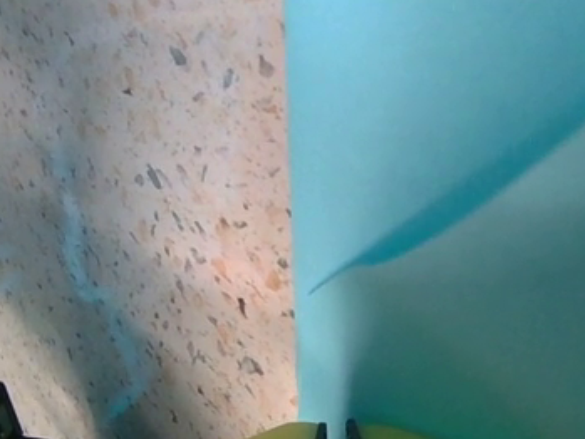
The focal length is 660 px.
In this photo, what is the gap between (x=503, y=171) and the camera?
0.207 ft

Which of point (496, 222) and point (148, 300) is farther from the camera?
point (148, 300)

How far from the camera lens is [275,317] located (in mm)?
106

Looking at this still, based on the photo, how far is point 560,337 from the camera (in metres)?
0.063

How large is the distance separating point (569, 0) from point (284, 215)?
5.2 centimetres

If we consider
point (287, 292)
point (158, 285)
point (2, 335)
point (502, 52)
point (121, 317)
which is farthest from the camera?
point (2, 335)

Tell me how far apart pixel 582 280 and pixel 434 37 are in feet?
0.090

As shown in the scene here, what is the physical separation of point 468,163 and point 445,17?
1.5cm

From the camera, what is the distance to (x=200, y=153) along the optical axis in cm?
10.8

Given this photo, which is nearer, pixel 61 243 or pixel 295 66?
pixel 295 66

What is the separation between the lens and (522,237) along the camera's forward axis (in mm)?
64

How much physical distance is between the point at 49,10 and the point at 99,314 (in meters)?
0.074

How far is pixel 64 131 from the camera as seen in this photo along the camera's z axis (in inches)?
5.78

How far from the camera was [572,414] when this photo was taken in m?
0.065

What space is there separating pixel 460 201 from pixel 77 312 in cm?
13.7

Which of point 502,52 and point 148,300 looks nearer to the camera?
point 502,52

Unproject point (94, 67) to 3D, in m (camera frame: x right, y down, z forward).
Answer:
(-0.038, -0.029, 0.127)

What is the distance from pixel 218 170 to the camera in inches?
4.13

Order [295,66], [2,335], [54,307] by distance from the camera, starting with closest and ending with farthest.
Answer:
1. [295,66]
2. [54,307]
3. [2,335]

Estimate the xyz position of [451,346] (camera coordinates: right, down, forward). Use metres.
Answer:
(0.018, 0.014, 0.075)

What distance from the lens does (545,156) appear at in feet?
0.194

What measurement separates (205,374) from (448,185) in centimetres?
8.0

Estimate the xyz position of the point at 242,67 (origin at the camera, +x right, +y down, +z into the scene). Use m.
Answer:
(-0.007, -0.021, 0.092)
